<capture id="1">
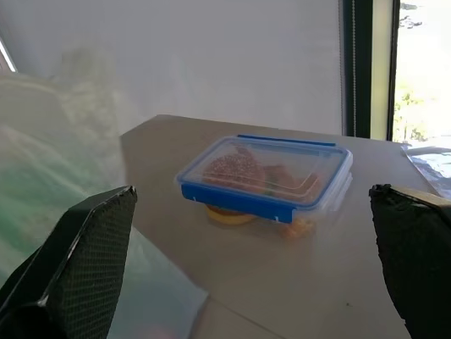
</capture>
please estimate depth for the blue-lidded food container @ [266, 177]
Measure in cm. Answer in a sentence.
From the lens, the blue-lidded food container @ [266, 177] is about 39.1 centimetres away.
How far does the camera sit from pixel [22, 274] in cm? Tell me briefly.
Pixel [22, 274] lies at roughly 6.1 centimetres from the camera.
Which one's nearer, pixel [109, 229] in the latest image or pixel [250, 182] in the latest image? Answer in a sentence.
Comparing pixel [109, 229] in the latest image with pixel [250, 182] in the latest image, the nearer to the camera is pixel [109, 229] in the latest image.
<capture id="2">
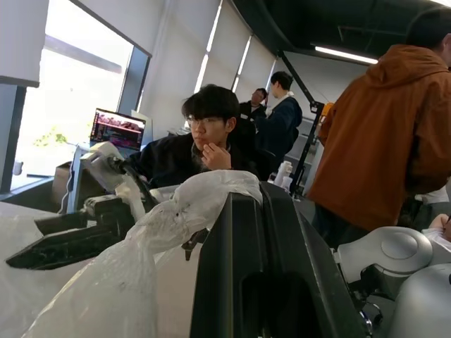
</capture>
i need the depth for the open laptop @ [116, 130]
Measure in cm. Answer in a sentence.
The camera is separated from the open laptop @ [116, 130] by 150.5 centimetres.
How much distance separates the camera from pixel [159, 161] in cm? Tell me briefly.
Pixel [159, 161] is at a depth of 108.9 centimetres.
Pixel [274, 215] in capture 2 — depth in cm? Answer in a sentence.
Measured from the camera, pixel [274, 215] in capture 2 is 7.2 centimetres away.
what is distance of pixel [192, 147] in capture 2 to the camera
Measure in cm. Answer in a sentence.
The distance between the camera and pixel [192, 147] in capture 2 comes out to 107.3 centimetres.
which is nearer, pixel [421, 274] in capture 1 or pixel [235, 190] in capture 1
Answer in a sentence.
Looking at pixel [421, 274] in capture 1 and pixel [235, 190] in capture 1, what sits nearer the lens is pixel [421, 274] in capture 1.
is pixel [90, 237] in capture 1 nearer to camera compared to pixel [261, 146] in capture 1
yep
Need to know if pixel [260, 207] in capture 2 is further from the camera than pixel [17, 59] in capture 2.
nope
